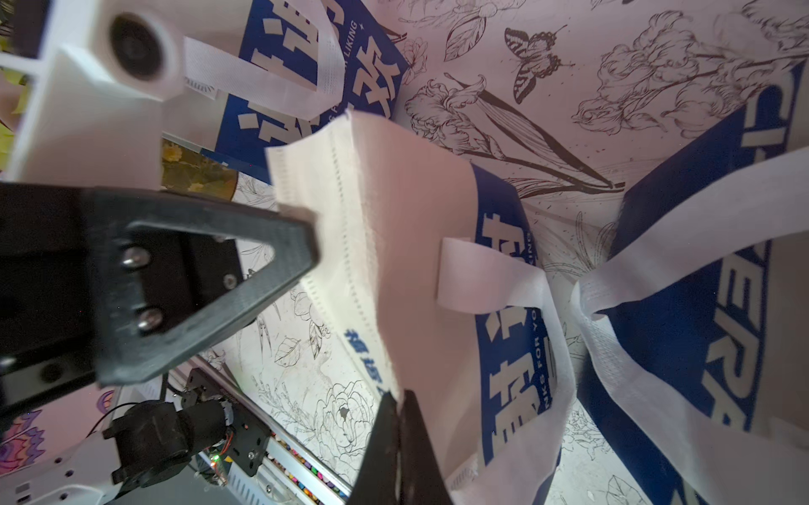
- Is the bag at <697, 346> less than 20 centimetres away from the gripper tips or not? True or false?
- true
